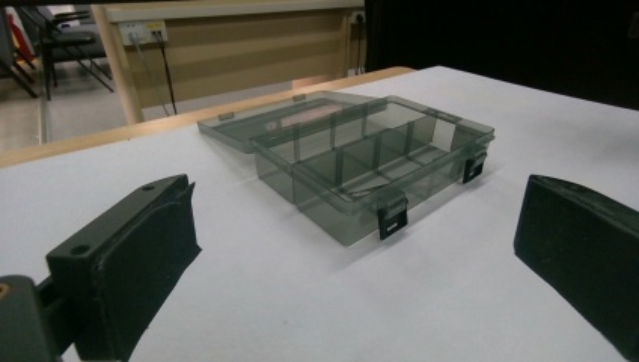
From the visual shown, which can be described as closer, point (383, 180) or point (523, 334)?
point (523, 334)

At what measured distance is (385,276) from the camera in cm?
21.4

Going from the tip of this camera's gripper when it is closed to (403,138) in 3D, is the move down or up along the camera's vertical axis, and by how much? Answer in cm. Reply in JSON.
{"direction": "up", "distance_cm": 4.6}

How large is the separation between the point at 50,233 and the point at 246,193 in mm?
153

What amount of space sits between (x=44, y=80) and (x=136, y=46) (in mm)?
2168

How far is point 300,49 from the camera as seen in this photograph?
1678mm

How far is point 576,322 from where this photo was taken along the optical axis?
18.7 centimetres

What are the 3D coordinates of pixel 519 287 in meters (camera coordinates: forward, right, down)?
(0.207, 0.127, 0.068)

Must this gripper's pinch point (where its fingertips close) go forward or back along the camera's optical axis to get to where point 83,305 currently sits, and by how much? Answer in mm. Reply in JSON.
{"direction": "back", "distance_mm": 54}

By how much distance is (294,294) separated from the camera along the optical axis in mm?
202

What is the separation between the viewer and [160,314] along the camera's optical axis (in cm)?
19.1

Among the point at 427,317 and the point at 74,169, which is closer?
the point at 427,317

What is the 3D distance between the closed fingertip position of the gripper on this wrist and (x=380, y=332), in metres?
0.110

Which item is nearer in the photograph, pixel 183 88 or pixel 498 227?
pixel 498 227

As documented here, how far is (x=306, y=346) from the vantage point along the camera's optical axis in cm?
17.4

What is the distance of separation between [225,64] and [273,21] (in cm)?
30.5

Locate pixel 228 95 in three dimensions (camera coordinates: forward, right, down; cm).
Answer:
(162.1, -45.3, -42.4)

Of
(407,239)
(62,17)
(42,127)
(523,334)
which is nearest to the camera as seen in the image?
(523,334)

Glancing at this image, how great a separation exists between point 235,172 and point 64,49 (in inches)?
138.71

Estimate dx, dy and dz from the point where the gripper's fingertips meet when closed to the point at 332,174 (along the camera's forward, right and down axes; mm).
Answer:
(174, 1, -8)

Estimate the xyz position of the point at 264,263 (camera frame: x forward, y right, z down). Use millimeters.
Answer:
(225, -38, 56)

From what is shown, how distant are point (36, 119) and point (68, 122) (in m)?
0.247

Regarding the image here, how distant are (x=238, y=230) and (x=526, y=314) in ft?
0.653

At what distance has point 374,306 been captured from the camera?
7.68 inches

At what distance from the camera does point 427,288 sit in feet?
0.675

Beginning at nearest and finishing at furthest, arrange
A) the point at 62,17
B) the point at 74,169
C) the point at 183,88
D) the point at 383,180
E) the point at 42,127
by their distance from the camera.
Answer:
1. the point at 383,180
2. the point at 74,169
3. the point at 183,88
4. the point at 42,127
5. the point at 62,17

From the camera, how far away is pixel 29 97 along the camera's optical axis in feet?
8.642
